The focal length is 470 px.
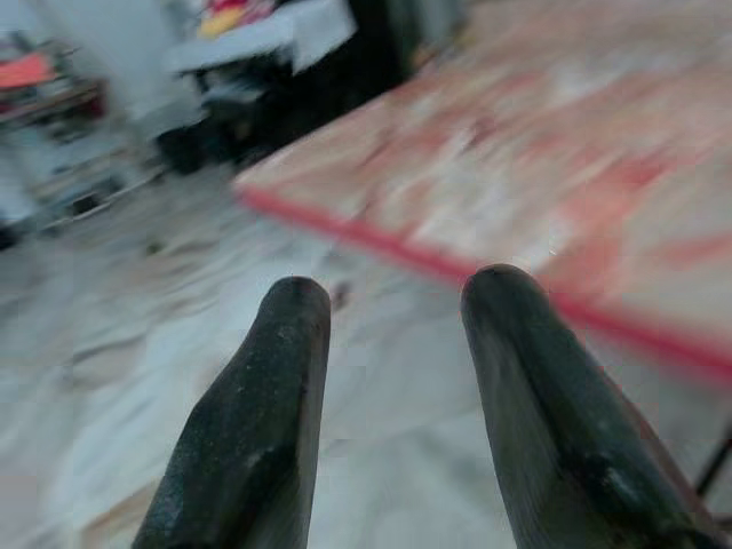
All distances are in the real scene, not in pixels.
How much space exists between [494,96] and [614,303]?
294 millimetres

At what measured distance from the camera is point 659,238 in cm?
19.6

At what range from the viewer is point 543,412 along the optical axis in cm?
6.2

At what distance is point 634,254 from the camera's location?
0.628 ft

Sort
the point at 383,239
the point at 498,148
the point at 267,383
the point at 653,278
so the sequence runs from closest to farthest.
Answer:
the point at 267,383, the point at 653,278, the point at 383,239, the point at 498,148

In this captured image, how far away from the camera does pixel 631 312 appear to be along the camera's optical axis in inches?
6.62

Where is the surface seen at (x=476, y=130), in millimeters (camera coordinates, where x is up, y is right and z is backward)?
(108, 83, -354)

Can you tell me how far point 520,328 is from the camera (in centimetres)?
7.6

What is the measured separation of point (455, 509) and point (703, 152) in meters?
0.772

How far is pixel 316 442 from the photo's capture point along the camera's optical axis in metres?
0.073

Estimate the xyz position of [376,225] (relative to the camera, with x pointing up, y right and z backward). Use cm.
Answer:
(2.6, 0.5, -26.8)

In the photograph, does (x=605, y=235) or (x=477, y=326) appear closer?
(x=477, y=326)

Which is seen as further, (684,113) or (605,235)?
(684,113)

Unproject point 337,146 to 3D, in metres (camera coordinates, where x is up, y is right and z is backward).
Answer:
(0.111, -0.028, -0.412)

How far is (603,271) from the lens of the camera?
0.618 feet

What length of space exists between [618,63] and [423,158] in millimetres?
215

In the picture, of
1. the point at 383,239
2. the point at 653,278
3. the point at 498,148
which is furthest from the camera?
the point at 498,148

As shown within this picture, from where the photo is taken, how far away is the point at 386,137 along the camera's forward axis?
0.399 meters

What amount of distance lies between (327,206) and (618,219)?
17.4 cm

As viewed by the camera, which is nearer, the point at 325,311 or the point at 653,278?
the point at 325,311

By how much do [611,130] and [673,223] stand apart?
0.115 metres

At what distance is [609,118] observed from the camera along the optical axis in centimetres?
30.9

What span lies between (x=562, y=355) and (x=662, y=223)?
0.172 meters
